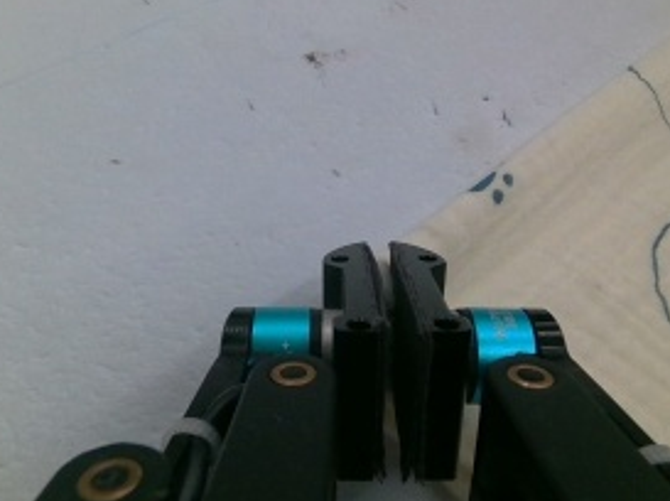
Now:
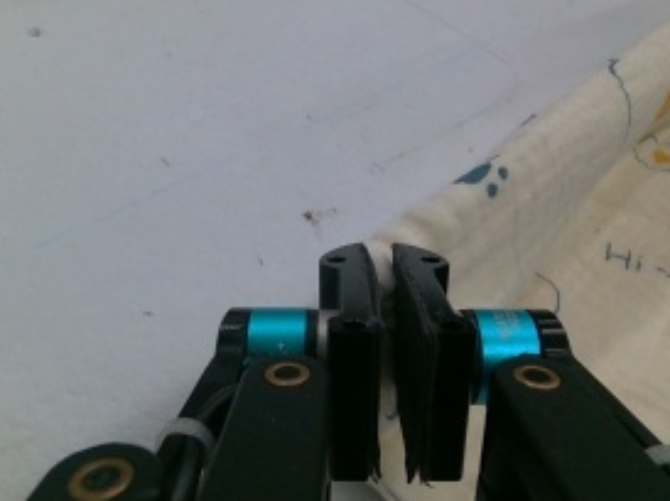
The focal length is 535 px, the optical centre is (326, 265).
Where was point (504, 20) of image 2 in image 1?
out of view
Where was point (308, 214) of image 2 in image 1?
[311, 56]
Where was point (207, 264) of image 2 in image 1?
[187, 109]
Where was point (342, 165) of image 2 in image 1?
[355, 4]
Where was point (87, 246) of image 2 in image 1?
[48, 90]
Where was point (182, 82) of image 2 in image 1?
out of view
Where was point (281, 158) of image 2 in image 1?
out of view
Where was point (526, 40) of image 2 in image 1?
out of view
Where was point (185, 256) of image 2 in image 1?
[162, 101]
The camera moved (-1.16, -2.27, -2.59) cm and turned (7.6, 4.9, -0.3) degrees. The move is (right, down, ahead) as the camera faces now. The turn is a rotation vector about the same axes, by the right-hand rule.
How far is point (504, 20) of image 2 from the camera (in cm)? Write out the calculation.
Same point in image 1: out of view, so can't triangulate
Depth by eye ≈ 32.0 cm
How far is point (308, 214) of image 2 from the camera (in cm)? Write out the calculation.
Same point in image 1: (311, 56)
Lens distortion: small
Corrected for the turn = (311, 56) rotated by (-7.6, -4.9, 0.3) degrees = (267, 133)
Disparity in y = 133 - 214 = -81 px
Pixels from centre = 133 - 265 = -132 px
Depth = (focal length * move down - pixels from centre * move ahead) / disparity = (535 * (-2.27) - (-132) * (-2.59)) / (-81) = (-1214.45 - 341.88) / (-81) = -1556.33 / (-81) = 19.2 cm
